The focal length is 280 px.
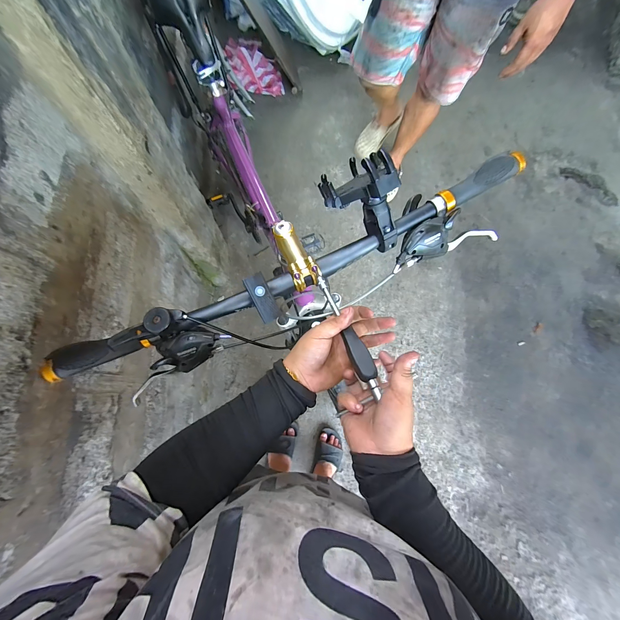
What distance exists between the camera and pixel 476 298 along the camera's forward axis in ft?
4.51

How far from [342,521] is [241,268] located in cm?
123.1

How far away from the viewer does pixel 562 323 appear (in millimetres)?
1329

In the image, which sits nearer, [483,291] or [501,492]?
[501,492]

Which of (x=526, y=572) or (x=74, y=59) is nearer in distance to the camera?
(x=74, y=59)

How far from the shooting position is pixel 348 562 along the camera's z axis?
20.8cm

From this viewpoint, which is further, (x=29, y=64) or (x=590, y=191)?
(x=590, y=191)

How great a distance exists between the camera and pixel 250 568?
18.3 centimetres

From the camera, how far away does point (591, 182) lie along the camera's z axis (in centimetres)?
155.2

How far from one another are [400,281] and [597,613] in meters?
1.49

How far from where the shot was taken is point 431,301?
4.514 feet

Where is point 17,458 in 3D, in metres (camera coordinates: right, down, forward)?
(-0.409, 0.209, 0.387)

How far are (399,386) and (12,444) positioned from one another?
1.714ft

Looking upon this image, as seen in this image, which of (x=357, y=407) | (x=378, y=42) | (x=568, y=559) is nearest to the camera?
(x=357, y=407)

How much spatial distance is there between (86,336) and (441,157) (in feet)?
5.89

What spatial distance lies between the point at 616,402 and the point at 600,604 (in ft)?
2.58

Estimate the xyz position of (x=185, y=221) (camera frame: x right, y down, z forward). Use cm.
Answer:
(-38.9, -27.6, 86.5)

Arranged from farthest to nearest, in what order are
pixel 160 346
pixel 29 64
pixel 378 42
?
1. pixel 378 42
2. pixel 29 64
3. pixel 160 346

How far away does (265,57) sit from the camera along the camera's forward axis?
1.60m

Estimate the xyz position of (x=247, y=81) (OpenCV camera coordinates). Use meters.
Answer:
(-0.367, -1.329, 1.610)

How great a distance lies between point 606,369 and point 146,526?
6.196ft

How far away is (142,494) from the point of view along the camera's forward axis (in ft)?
0.83

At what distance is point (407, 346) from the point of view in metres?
1.34
